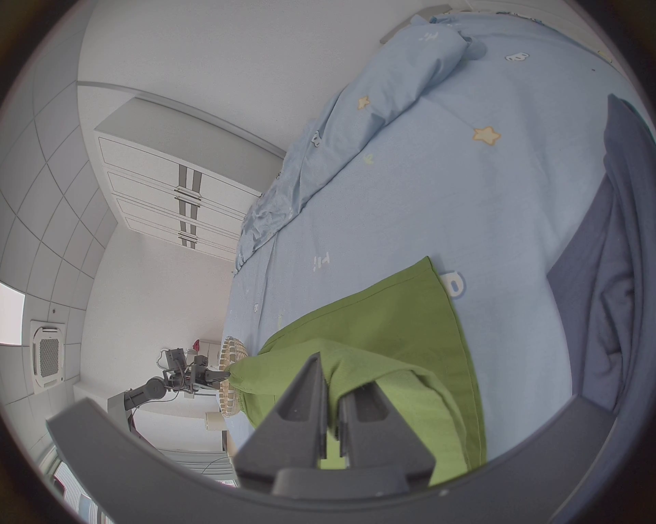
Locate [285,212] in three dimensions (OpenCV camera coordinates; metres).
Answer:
(-0.140, -0.171, 0.579)

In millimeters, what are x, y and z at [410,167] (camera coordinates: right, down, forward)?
(127, -144, 234)

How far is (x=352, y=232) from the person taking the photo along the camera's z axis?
30.4 cm

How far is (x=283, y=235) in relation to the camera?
23.54 inches

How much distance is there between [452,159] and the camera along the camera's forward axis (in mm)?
179

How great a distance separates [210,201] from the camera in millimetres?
1277

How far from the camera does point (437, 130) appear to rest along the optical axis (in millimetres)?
205

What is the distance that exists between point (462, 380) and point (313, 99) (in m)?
1.555

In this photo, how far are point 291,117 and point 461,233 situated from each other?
59.49 inches

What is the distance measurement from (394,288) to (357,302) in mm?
60

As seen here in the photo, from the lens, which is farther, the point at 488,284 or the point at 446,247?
the point at 446,247

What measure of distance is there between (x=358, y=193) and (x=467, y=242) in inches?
8.61

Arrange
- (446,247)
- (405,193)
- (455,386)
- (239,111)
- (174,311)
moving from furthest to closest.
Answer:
(174,311)
(239,111)
(405,193)
(446,247)
(455,386)

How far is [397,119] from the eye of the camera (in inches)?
11.27

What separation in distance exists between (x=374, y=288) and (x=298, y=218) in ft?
1.236

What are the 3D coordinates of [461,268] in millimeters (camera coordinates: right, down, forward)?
(132, 5, 149)

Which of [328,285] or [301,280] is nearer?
[328,285]

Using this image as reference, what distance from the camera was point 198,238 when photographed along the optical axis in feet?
6.036

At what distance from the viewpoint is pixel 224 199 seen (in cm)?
126.5

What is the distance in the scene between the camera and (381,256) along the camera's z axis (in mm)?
238

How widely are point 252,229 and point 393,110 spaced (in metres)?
0.760

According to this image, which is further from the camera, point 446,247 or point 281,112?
point 281,112

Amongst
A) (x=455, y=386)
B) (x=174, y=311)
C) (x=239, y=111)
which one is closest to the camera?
(x=455, y=386)
